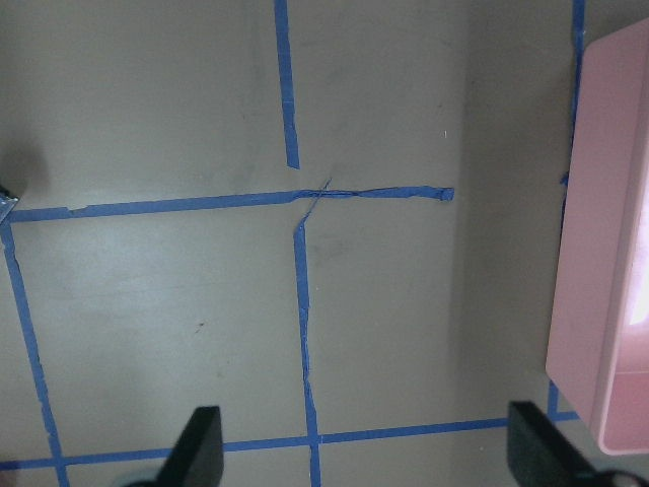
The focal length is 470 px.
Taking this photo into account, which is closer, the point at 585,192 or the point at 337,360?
the point at 585,192

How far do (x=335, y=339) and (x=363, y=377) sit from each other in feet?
0.156

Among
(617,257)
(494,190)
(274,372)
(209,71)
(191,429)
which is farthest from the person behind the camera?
(274,372)

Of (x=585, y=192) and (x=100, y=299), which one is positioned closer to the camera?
(x=585, y=192)

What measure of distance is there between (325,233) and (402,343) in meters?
0.125

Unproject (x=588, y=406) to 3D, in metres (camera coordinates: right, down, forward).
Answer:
(0.207, 0.127, 0.369)

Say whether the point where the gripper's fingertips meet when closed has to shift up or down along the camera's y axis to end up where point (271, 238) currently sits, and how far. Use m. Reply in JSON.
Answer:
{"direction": "up", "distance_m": 0.063}

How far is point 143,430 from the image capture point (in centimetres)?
43.8

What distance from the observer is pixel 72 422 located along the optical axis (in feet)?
1.420

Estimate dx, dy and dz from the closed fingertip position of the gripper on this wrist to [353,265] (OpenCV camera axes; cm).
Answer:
(1.2, -4.0, 25.0)

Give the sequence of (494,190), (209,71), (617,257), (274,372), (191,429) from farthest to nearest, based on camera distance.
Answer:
(274,372) → (494,190) → (209,71) → (617,257) → (191,429)

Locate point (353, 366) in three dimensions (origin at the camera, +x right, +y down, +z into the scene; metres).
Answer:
(0.025, 0.112, 0.434)

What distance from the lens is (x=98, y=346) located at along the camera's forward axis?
41.6 centimetres

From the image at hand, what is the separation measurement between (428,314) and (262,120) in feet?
0.727

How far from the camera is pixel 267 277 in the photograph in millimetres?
408

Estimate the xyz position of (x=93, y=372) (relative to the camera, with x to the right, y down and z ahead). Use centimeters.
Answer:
(-20.8, 11.5, 42.2)

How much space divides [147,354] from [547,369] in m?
0.368

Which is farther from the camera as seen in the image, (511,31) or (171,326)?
(171,326)

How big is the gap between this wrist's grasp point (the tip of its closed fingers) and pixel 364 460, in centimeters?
33.6

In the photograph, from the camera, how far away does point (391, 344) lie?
0.430 meters

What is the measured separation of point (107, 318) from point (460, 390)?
0.328 metres

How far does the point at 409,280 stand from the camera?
16.39 inches

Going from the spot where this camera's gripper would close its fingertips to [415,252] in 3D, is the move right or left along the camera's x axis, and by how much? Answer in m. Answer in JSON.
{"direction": "right", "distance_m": 0.066}

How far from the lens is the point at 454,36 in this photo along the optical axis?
0.369 metres

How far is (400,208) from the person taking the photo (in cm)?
40.0

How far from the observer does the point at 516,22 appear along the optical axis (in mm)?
369

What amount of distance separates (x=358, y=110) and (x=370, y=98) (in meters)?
0.013
